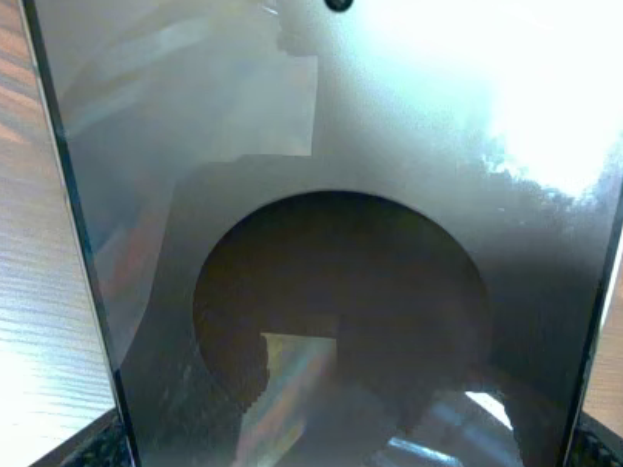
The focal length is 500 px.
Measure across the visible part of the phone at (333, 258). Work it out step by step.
Physical span ≈ 8.6 cm
Opposite edges: (84, 258), (619, 258)
Span in pixels = 619 - 84 = 535 px
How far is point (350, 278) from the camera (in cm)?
8.3
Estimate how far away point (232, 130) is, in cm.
7.1
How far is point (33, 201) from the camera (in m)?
0.23
